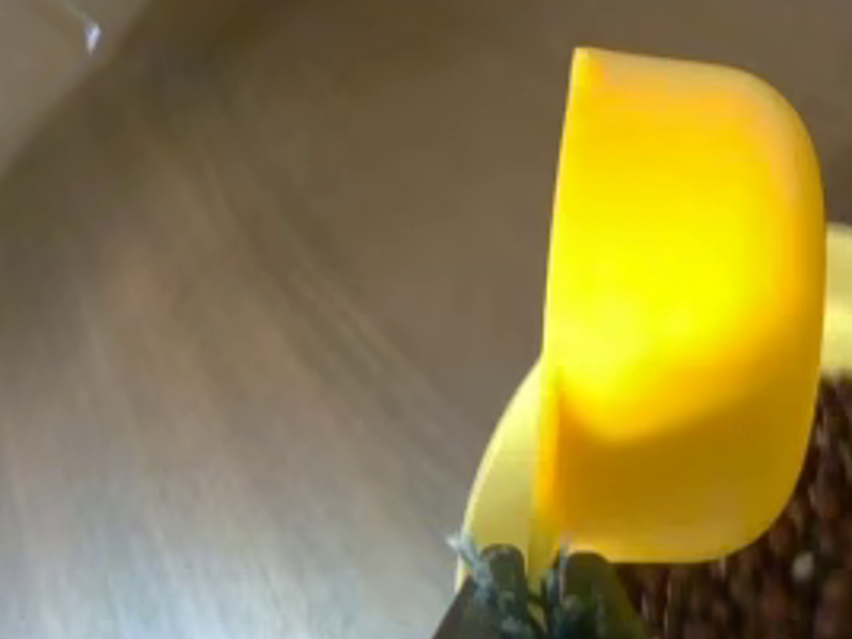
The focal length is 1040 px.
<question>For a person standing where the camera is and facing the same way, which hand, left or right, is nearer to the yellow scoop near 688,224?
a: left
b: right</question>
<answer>b</answer>
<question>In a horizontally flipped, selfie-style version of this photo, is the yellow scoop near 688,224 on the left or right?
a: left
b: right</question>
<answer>a</answer>
